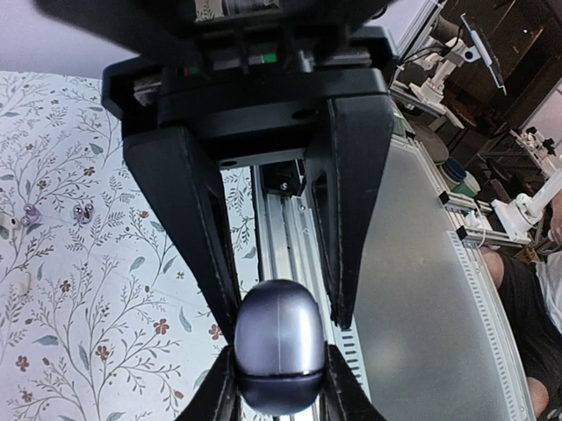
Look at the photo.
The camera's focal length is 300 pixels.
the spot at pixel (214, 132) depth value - 0.093 m
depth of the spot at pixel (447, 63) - 1.029 m
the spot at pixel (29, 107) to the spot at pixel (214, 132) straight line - 0.558 m
